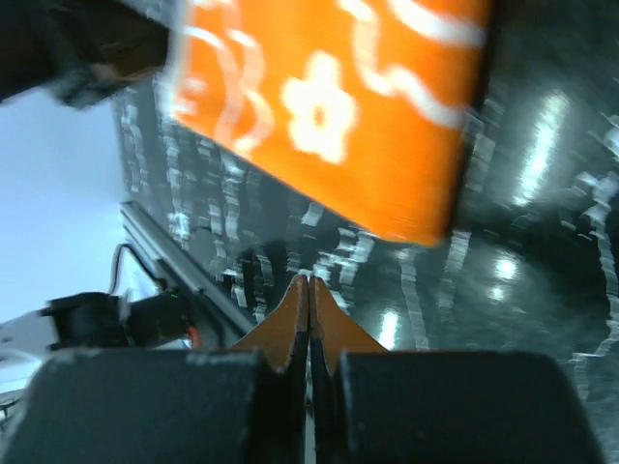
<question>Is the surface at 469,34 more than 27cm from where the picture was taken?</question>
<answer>no</answer>
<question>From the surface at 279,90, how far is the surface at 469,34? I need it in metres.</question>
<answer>About 0.107m, straight-line.</answer>
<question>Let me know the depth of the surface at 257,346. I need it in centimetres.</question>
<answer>Roughly 8.0cm.</answer>
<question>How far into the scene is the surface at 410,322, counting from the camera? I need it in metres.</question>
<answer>I'd say 0.190m.</answer>
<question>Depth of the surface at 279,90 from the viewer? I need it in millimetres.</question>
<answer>Depth: 203mm.</answer>
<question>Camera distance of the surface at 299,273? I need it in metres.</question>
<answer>It's roughly 0.263m from the lens.</answer>
